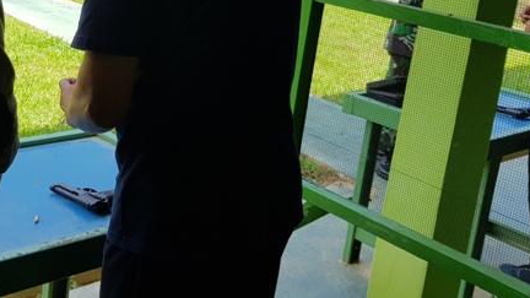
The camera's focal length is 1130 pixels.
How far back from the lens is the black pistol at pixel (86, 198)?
9.3 feet

